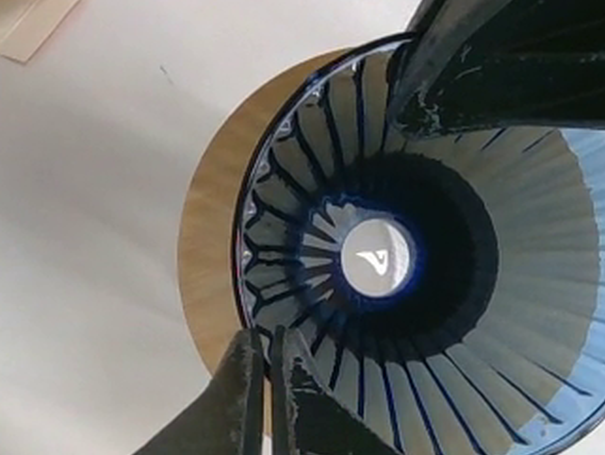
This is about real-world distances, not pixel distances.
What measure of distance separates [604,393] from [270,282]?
3.47 inches

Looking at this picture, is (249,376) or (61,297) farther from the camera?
(61,297)

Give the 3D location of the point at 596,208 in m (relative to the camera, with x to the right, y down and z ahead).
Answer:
(0.076, -0.005, 0.194)

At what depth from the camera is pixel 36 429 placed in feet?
1.060

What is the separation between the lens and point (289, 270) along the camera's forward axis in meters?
0.208

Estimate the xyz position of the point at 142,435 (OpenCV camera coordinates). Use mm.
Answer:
(-73, 95, 330)

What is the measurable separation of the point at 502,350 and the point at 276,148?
82 mm

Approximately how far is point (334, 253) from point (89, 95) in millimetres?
174

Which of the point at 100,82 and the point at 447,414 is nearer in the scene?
the point at 447,414

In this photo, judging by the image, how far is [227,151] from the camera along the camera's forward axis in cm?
20.6

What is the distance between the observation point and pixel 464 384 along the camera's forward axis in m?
0.195

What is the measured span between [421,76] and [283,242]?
0.067m

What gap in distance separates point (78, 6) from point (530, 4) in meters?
0.261

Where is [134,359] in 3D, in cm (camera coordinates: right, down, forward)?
(-7.7, 6.0, 33.2)

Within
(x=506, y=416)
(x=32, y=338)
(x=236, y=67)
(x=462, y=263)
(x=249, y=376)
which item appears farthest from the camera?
(x=236, y=67)

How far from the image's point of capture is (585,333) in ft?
0.620

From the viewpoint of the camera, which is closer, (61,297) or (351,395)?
(351,395)

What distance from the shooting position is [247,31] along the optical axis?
0.352 m

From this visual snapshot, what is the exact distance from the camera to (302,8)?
357mm

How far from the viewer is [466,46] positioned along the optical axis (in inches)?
5.78

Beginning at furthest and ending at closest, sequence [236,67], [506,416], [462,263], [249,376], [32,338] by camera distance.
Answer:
1. [236,67]
2. [32,338]
3. [462,263]
4. [506,416]
5. [249,376]

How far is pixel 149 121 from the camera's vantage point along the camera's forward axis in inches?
13.45

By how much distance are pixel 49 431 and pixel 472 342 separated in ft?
0.687
